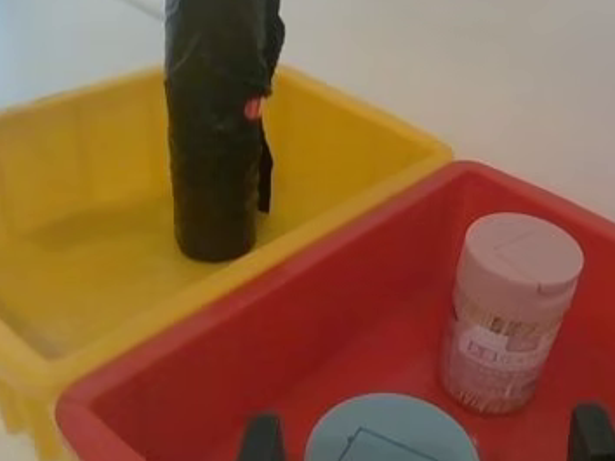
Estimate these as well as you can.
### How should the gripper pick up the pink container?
Grip it gently around its sides and lift it straight up clear of the bin walls.

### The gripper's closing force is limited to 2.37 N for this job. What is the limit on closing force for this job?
2.37 N

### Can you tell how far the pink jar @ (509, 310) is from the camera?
Close to 0.264 m.

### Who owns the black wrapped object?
I can't tell from the photo.

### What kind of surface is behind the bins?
A plain, pale surface

